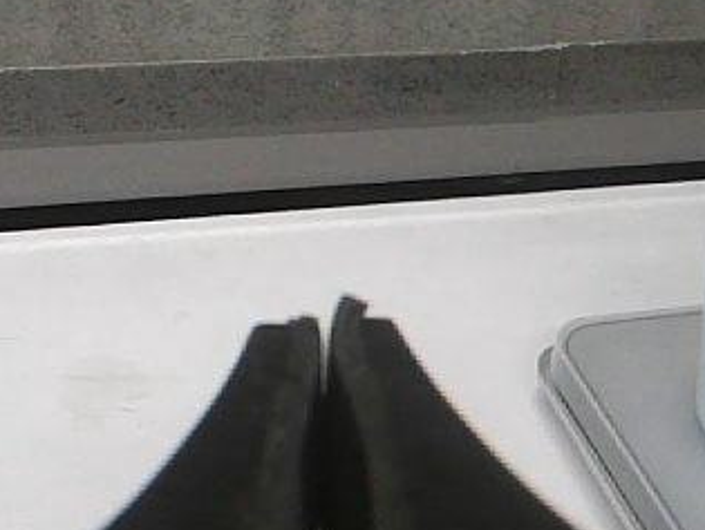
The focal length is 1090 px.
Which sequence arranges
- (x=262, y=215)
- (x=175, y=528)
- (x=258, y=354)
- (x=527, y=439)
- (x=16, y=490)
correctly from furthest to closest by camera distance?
(x=262, y=215)
(x=527, y=439)
(x=16, y=490)
(x=258, y=354)
(x=175, y=528)

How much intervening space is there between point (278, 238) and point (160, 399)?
0.14 metres

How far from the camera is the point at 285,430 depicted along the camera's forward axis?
97 millimetres

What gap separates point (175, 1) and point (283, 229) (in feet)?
0.47

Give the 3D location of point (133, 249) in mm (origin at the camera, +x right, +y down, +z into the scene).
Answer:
(-115, -8, 575)

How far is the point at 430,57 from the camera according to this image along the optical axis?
56.9 centimetres

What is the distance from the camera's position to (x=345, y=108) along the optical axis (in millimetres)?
578

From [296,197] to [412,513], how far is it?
1.772 feet

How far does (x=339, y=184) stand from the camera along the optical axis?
2.031ft

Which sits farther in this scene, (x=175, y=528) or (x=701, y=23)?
(x=701, y=23)

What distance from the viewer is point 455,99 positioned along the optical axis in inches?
23.19

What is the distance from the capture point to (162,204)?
599 millimetres

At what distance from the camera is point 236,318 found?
1.748 feet

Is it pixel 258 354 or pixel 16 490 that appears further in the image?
pixel 16 490

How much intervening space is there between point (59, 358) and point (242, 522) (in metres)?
0.44

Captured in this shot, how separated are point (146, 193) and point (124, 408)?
15.0 centimetres

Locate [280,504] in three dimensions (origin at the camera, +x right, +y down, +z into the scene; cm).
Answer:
(-0.5, 1.8, 8.6)

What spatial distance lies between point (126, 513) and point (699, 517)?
0.35 meters

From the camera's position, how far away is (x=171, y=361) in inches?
19.95

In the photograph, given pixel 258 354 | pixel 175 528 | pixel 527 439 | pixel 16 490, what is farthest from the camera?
pixel 527 439

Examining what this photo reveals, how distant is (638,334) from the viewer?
48.1 centimetres

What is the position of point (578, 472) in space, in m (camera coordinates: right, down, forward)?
(0.092, 0.084, 0.466)

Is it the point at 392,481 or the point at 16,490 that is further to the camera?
the point at 16,490
